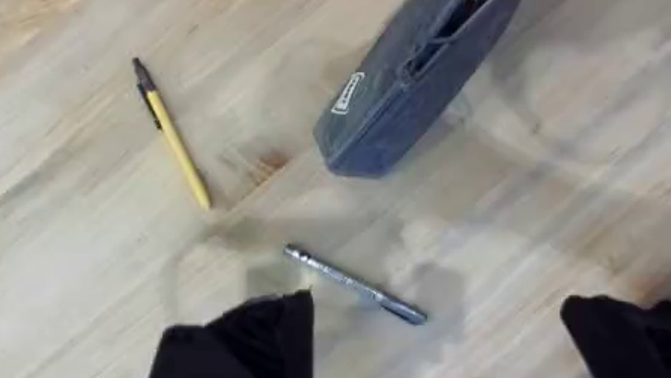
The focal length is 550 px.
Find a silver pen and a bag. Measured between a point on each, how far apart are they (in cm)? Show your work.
Silver pen: at (394, 304), depth ≈ 49.1 cm
Bag: at (444, 30), depth ≈ 40.4 cm
Gap across the image ≈ 21.0 cm
Depth gap = 49.1 - 40.4 = 8.7 cm
Distance = sqrt(gap across the image^2 + depth gap^2) = sqrt(21.0^2 + 8.7^2) = 22.7 cm
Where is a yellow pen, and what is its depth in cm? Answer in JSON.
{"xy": [146, 85], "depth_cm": 48.2}
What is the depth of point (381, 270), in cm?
50.1
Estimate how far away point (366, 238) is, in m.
0.500
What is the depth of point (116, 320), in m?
0.489
